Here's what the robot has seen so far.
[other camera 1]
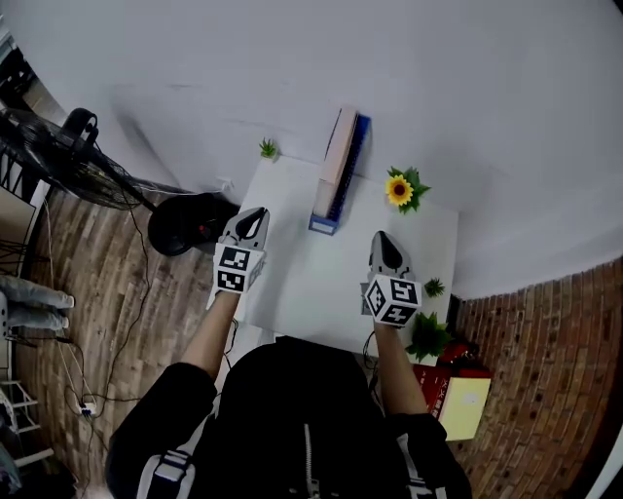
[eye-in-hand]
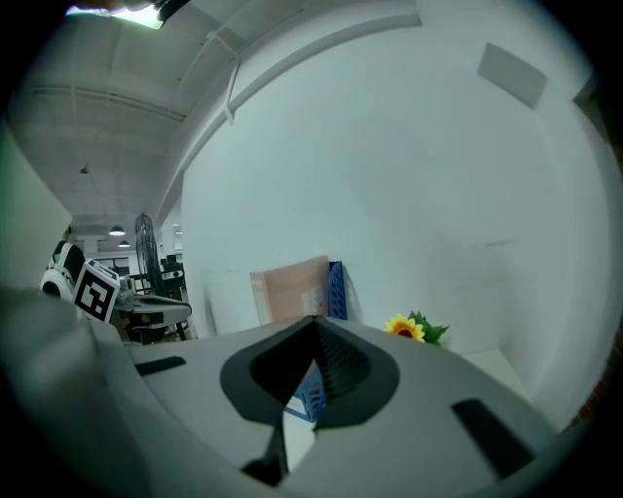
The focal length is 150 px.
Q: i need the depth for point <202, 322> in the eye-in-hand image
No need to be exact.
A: About 1012 millimeters from the camera.
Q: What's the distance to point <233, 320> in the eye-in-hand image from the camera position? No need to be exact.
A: Roughly 728 millimeters from the viewpoint.
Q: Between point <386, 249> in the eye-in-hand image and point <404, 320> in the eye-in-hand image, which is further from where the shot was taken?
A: Point <386, 249> in the eye-in-hand image sits farther back.
